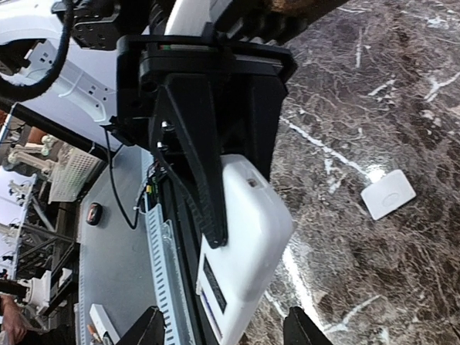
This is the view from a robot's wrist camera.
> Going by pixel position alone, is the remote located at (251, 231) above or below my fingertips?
In the 2D image, the remote located at (251, 231) is above the fingertips.
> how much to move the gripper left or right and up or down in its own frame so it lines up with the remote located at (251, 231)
Move the gripper 10 mm to the right and 29 mm up.
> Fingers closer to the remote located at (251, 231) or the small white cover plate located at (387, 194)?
The closer one is the remote.
